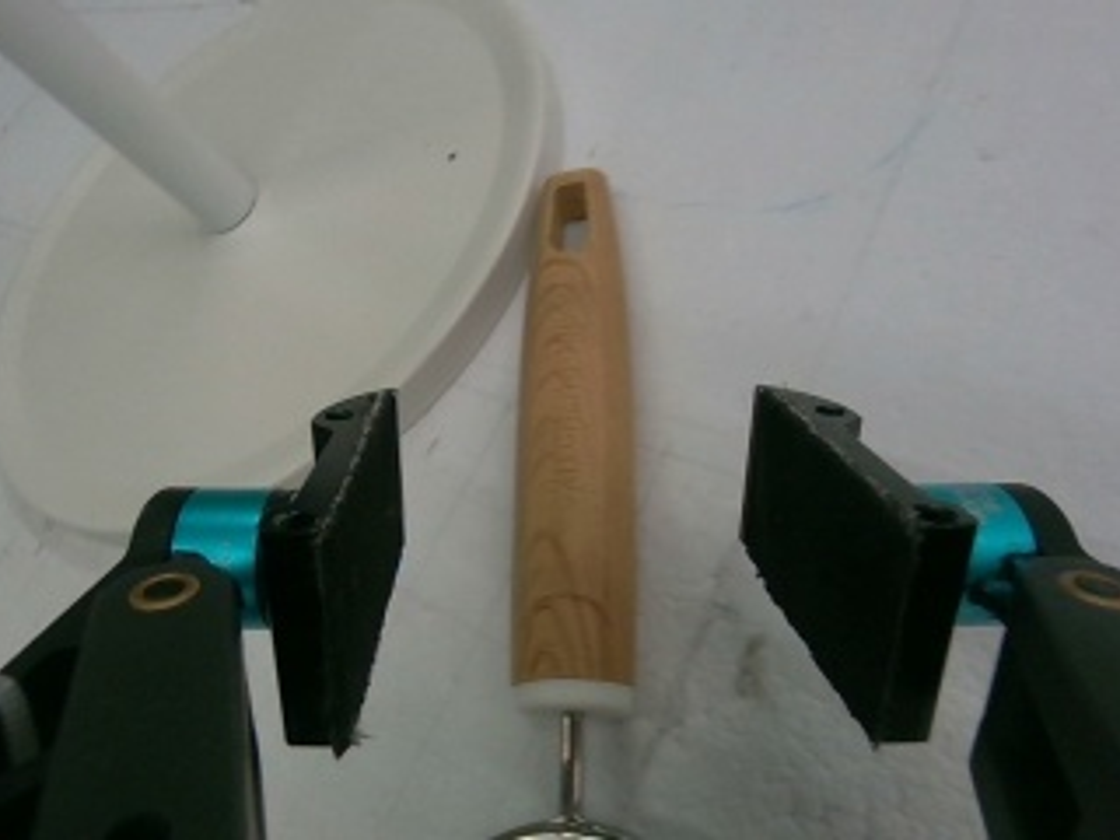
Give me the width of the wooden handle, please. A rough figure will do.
About 2cm
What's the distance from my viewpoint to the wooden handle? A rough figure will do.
About 15cm
